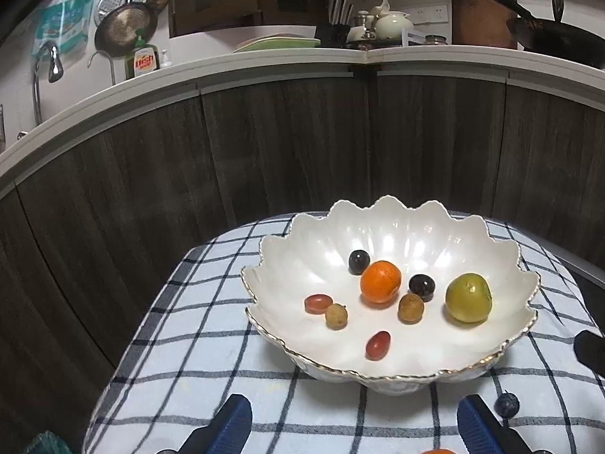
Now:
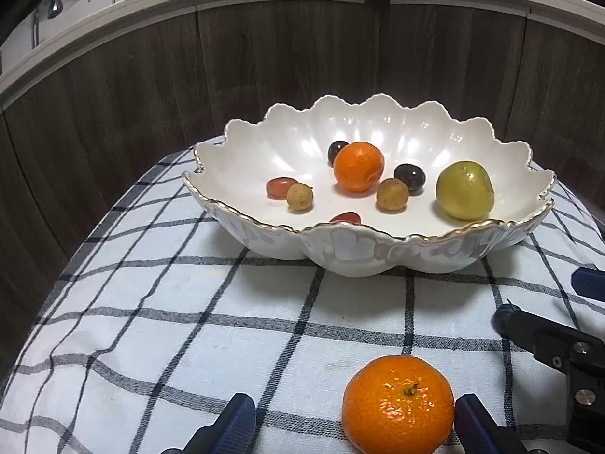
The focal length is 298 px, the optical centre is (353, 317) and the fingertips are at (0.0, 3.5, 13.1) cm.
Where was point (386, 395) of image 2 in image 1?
out of view
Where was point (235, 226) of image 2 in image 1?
[298, 361]
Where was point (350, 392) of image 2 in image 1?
out of view
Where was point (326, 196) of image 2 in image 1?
[356, 309]
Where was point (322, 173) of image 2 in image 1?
[347, 281]
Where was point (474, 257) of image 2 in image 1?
[483, 371]
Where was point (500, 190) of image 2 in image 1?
[495, 291]
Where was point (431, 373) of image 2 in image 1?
out of view
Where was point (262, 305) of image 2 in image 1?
[325, 414]
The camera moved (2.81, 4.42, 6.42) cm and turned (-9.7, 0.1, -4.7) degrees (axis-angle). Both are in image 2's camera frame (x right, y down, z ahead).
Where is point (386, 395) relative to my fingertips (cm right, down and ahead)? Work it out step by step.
Same point in image 1: out of view, so can't triangulate
Depth by eye: about 10.5 cm
Right of the camera = (x - centre x) * depth / focal length = (386 - 353) * 10.5 / 298 = 1.2 cm
Down from the camera = (y - centre y) * depth / focal length = (395 - 317) * 10.5 / 298 = 2.7 cm
From the fingertips = (right, down, depth) - fingertips = (1.2, 2.7, 10.5) - (0.0, 3.5, 13.1) = (1.2, -0.8, -2.6) cm
Would the fingertips close on that exact spot? maybe
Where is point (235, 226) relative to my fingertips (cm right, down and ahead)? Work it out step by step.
Same point in image 1: (298, 361)
Lens distortion: too large to triangulate
Depth by eye: about 13.5 cm
Right of the camera: about -5.9 cm
Down from the camera: about -4.5 cm
From the fingertips = (right, down, depth) - fingertips = (-5.9, -4.5, 13.5) - (0.0, 3.5, 13.1) = (-5.9, -8.0, 0.4) cm
Would the fingertips close on that exact spot? no
